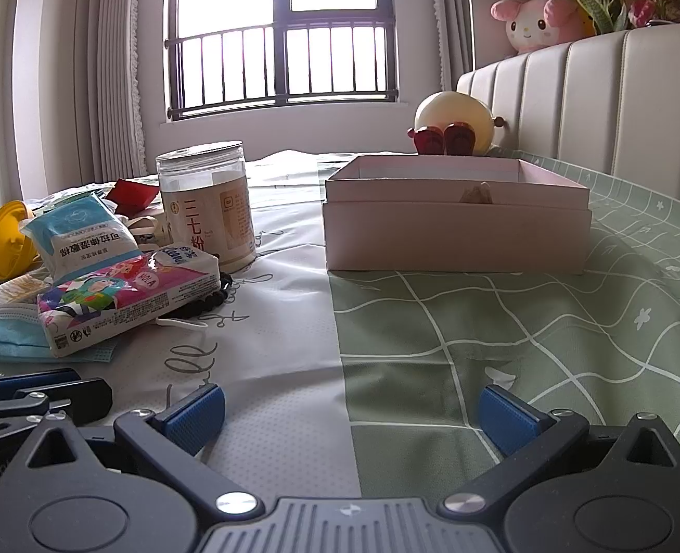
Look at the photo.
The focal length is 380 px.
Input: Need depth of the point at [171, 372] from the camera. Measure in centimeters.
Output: The point at [171, 372] sits about 17.1 cm away.
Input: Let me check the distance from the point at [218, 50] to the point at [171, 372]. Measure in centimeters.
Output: Approximately 245.3 cm.
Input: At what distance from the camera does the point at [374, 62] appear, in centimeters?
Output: I'd say 210.4 cm.
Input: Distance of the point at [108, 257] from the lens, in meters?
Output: 0.234 m.
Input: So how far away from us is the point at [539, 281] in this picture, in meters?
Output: It's about 0.229 m away.
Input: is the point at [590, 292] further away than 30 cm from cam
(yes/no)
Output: no
